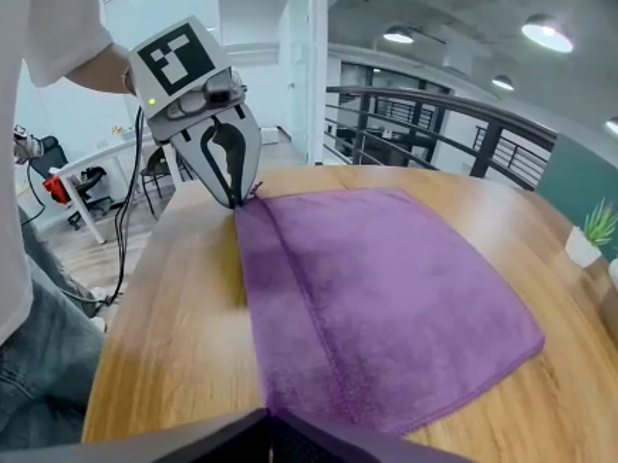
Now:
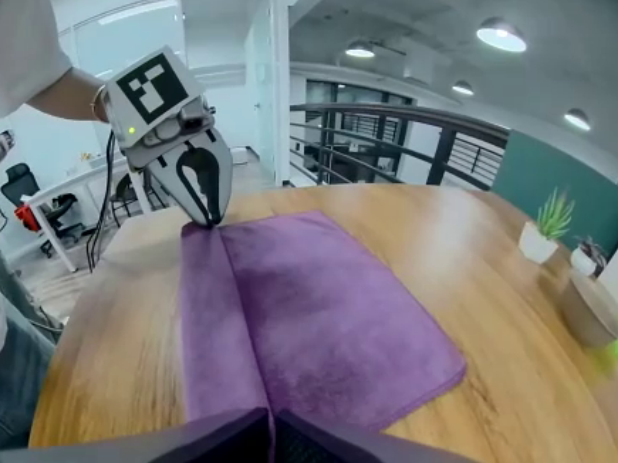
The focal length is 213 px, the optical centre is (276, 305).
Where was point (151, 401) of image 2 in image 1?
[255, 363]
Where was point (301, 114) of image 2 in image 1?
[335, 96]
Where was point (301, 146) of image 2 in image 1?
[334, 129]
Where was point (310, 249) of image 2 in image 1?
[391, 224]
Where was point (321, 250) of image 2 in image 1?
[402, 227]
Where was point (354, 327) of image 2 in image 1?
[447, 300]
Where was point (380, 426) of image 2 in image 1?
[479, 390]
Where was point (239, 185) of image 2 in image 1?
[268, 165]
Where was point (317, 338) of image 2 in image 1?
[418, 307]
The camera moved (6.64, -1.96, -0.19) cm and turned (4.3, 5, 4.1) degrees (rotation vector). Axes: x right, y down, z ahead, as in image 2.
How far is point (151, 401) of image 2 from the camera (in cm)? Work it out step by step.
Match in image 1: (255, 363)
Lens distortion: too large to triangulate
Estimated depth ≈ 13.1 cm
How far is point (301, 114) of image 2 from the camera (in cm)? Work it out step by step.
Match in image 1: (335, 96)
Lens distortion: too large to triangulate
Estimated depth ≈ 354.4 cm
